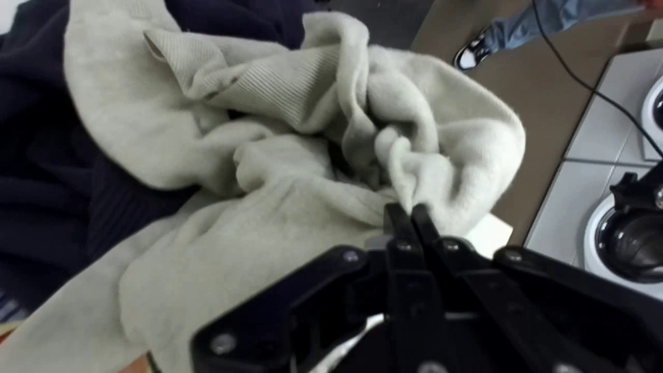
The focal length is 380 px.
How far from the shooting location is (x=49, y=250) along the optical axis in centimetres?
31.9

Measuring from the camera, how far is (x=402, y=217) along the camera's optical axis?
152 millimetres

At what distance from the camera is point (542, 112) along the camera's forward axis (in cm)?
215.0

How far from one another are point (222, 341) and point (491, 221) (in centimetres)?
77.5

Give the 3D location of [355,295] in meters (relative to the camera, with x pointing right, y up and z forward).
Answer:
(0.006, -0.034, 0.121)

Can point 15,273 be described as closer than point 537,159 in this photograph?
Yes

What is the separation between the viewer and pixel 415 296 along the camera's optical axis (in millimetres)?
94

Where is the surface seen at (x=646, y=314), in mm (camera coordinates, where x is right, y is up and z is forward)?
(77, -31, 94)

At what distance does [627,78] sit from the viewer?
2080mm

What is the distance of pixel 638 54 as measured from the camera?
209.8cm

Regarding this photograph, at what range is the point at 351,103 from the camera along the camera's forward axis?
16.9cm

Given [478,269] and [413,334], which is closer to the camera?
[413,334]

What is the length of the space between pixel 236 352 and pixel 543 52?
8.002 ft

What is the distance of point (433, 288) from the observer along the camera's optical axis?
9.7 cm

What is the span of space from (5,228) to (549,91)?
95.63 inches

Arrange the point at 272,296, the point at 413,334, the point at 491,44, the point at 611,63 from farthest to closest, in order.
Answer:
1. the point at 611,63
2. the point at 491,44
3. the point at 272,296
4. the point at 413,334

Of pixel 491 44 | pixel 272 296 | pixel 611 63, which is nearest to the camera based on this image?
pixel 272 296

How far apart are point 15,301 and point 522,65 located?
2.270 metres

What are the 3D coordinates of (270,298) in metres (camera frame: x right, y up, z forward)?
(-0.017, -0.029, 0.100)

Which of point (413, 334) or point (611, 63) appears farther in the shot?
point (611, 63)

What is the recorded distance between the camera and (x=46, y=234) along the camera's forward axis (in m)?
0.317

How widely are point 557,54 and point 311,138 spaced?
2.372 metres
